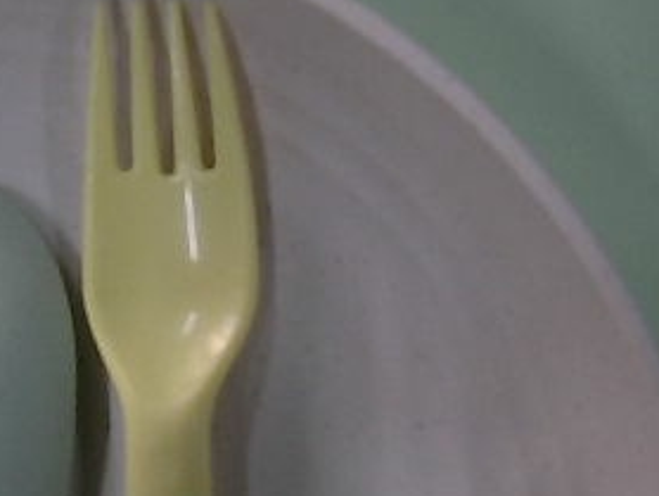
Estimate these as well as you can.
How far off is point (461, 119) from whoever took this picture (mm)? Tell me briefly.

From the viewpoint of this photo, point (461, 119) is 136 millimetres away.

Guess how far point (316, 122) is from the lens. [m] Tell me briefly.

The distance from the camera to point (316, 122) is 0.151 metres.

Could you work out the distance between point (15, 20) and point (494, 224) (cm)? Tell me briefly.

A straight line from point (15, 20) to point (494, 224) would be 7.1 centimetres long.

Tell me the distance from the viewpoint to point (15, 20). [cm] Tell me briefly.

Along the camera's viewing axis, point (15, 20) is 15.1 centimetres out.

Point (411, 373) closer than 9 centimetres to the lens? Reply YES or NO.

NO

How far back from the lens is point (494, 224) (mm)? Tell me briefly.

Point (494, 224) lies at roughly 145 millimetres from the camera.

